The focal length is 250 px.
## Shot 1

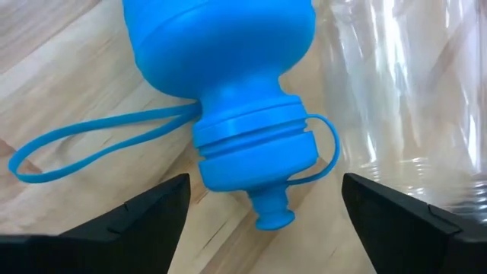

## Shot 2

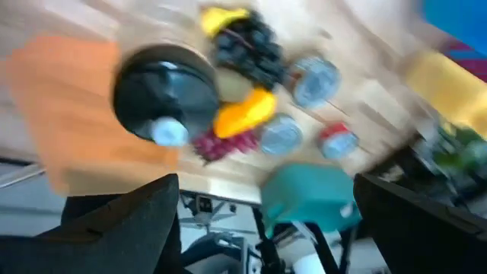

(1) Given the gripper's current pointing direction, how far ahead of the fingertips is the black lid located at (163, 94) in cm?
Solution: 4.1 cm
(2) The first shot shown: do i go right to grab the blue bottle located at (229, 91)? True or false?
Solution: false
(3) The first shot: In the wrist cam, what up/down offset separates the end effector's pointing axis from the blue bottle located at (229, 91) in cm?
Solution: up 4.3 cm
